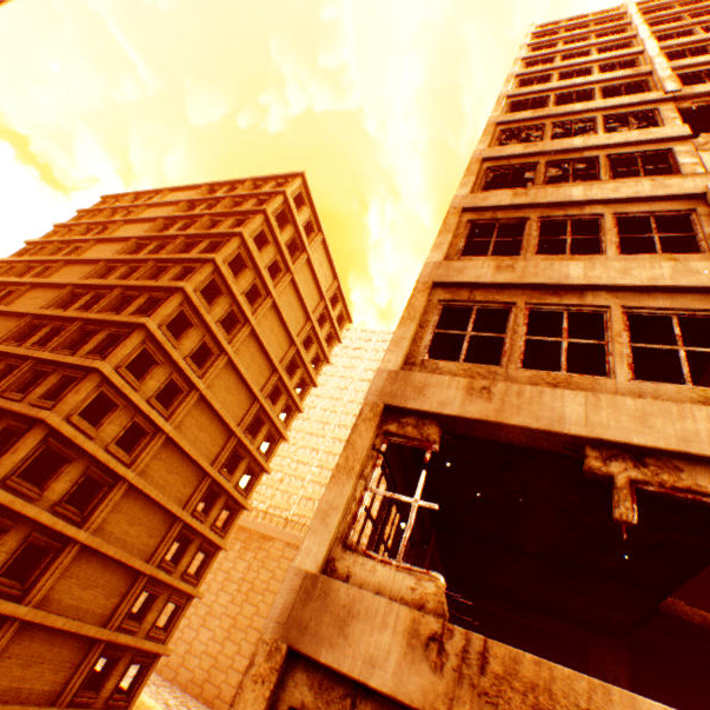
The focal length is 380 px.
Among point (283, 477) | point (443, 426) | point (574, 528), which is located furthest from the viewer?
point (283, 477)

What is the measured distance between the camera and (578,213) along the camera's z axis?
7.92 metres

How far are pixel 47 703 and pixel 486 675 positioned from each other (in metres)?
24.2

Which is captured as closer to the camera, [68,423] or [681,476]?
[681,476]

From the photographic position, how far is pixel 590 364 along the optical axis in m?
7.64

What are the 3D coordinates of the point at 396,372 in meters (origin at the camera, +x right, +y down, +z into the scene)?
(0.65, 0.28, 5.84)

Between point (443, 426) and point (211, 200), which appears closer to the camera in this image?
point (443, 426)

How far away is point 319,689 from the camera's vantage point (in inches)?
136

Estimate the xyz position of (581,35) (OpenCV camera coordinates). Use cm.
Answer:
(1137, -1601, 1901)

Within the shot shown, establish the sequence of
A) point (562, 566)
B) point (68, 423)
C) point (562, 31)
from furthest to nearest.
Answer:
point (562, 31)
point (68, 423)
point (562, 566)

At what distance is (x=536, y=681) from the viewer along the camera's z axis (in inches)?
119

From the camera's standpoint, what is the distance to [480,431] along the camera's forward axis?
5.08m

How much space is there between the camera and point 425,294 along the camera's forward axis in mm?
7045

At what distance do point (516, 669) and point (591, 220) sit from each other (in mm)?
8027

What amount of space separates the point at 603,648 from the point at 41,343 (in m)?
28.4

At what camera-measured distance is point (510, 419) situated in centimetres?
478

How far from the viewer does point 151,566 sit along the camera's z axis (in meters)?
20.8

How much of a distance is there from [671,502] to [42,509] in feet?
69.9

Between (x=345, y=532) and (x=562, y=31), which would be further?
(x=562, y=31)

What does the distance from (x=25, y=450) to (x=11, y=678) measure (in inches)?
379

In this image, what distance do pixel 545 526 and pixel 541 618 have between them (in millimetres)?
6396

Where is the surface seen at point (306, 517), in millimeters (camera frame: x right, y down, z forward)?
(-7914, 26883, 61935)

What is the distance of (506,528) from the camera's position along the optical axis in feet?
25.1
